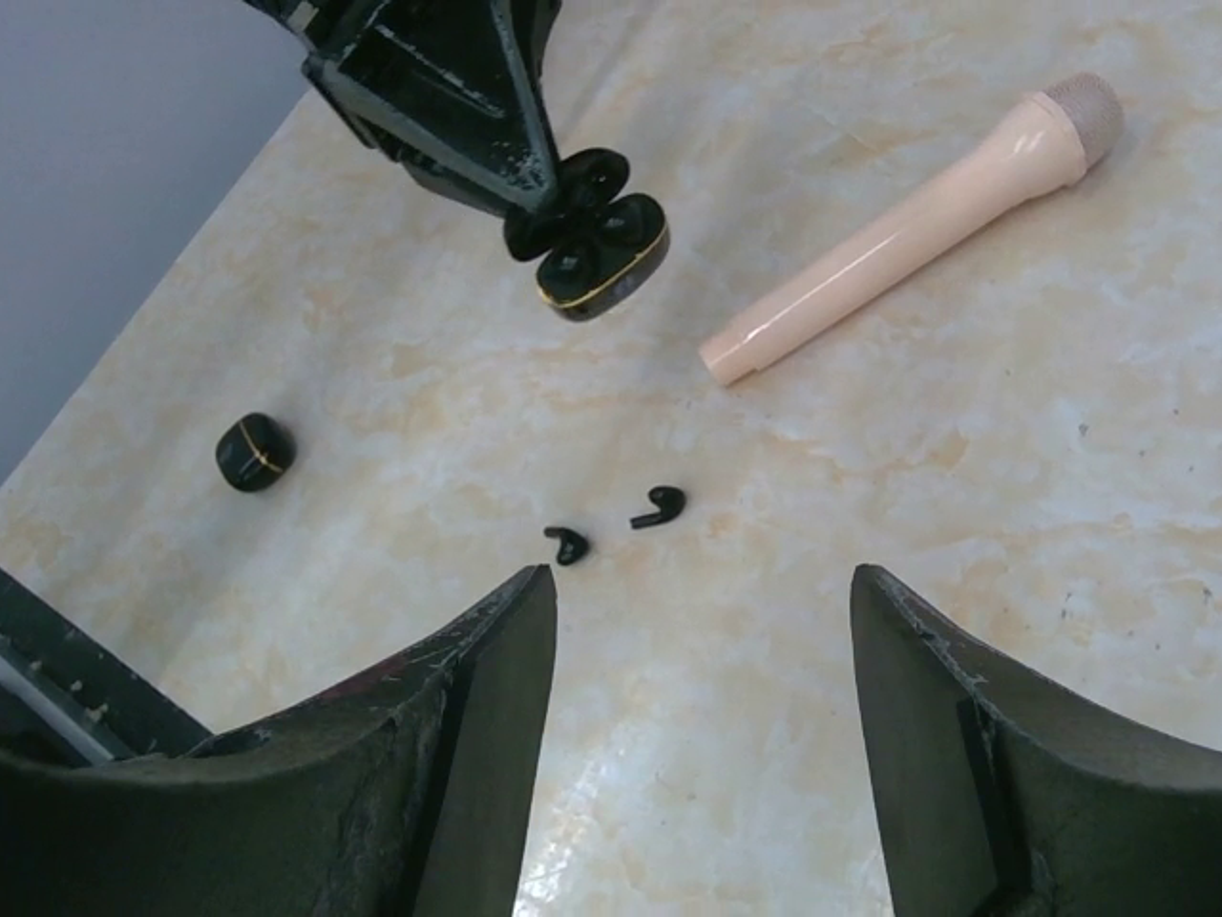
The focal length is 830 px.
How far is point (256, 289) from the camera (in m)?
0.63
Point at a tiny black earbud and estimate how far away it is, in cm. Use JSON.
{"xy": [667, 497], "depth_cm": 40.5}
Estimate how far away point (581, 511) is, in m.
0.43
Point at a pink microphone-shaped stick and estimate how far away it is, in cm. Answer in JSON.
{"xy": [1054, 134], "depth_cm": 38.4}
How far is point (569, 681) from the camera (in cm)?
39.2
